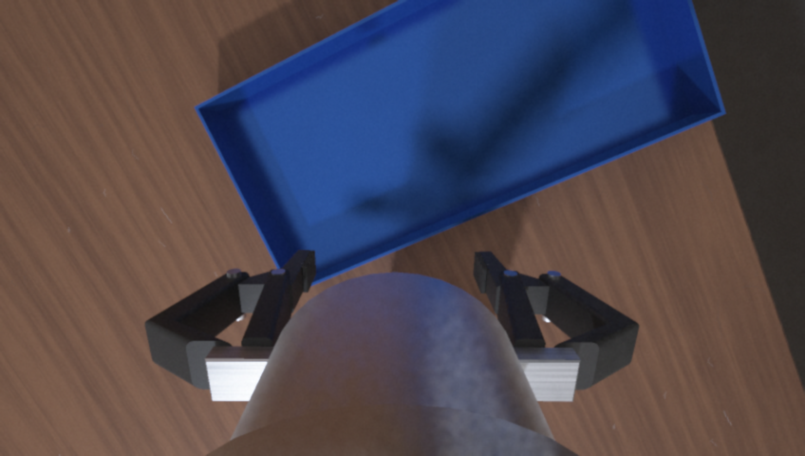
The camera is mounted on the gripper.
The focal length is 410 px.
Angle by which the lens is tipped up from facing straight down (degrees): 13°
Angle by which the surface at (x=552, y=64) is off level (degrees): 0°
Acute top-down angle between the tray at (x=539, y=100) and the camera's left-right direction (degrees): 24°
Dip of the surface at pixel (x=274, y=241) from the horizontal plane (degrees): 90°
